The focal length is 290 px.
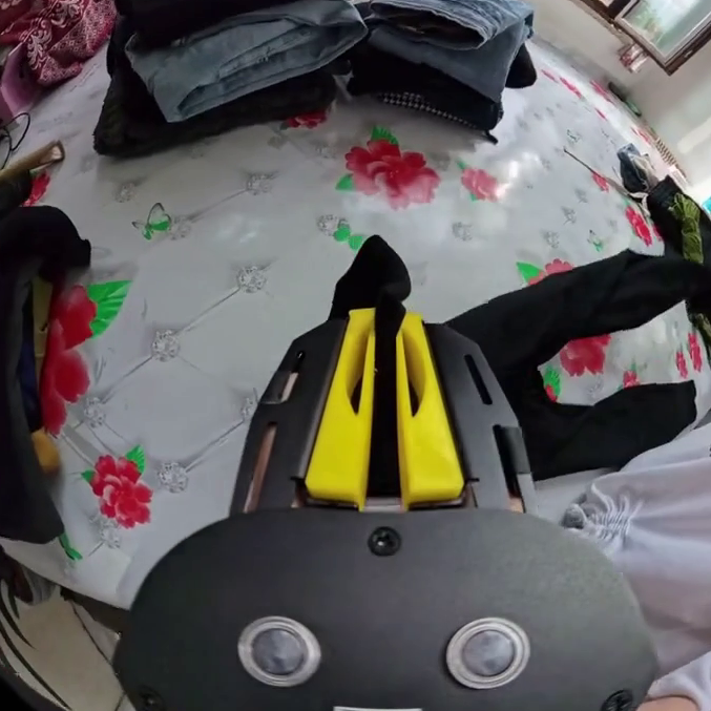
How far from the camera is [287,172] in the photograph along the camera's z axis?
383mm

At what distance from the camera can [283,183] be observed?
379mm

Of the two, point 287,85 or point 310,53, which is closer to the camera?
point 310,53

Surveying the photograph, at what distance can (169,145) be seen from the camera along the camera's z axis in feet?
1.13

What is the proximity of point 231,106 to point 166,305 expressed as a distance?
0.33m

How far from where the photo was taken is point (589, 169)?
0.57 meters

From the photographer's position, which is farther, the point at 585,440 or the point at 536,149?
the point at 536,149

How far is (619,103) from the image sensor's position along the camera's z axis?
958 mm

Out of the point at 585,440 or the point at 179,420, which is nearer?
the point at 179,420

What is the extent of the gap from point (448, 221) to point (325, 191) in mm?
202

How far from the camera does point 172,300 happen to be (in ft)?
1.06

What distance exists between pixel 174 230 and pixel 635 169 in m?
1.46

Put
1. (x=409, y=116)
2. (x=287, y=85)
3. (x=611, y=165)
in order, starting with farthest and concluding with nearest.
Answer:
(x=611, y=165) > (x=409, y=116) > (x=287, y=85)

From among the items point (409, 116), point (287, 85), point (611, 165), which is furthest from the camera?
point (611, 165)

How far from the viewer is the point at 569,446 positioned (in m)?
0.37

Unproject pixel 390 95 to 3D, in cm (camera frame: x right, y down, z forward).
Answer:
(5.4, -50.6, 43.0)

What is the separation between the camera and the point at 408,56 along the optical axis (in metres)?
0.32

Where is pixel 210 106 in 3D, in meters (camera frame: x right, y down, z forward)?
(-0.226, -0.344, 0.302)

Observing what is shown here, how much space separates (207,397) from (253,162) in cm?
34.2

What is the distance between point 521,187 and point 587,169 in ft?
1.28

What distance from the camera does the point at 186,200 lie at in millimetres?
346

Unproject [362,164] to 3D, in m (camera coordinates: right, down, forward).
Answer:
(0.005, -0.306, 0.411)

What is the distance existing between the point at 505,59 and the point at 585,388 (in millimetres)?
600
